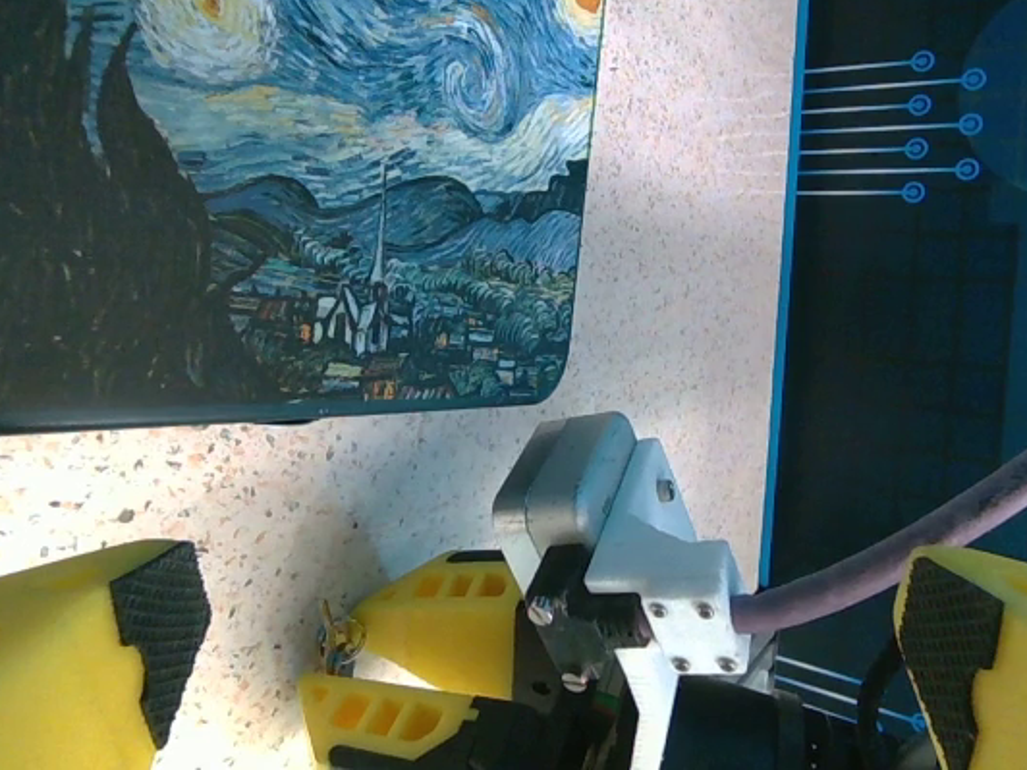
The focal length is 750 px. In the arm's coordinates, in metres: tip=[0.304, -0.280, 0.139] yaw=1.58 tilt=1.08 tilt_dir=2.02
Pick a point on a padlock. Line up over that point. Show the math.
Padlock: at (340, 639)
Spot straight below the gripper: (39, 438)
Gap right in the picture ≈ 0.081 m
Gap up in the picture ≈ -0.083 m
Picture right, in the arm's axes = (cos(yaw), sin(yaw)) = (cos(1.58), sin(1.58)) = (-0.009, 1.000)
Picture up, in the arm's axes = (-sin(yaw), cos(yaw)) = (-1.000, -0.009)
Move = gap right × picture right + gap up × picture up = 0.081 × (-0.009, 1.000) + (-0.083) × (-1.000, -0.009) = (0.082, 0.082) m
Target = tip + move = (0.304, -0.280) + (0.082, 0.082) = (0.386, -0.198) m
Distance to move = √(0.082² + 0.082²) = 0.116 m
Lined up before the move (within 0.02 m)? 0.116 ≥ 0.02, so no
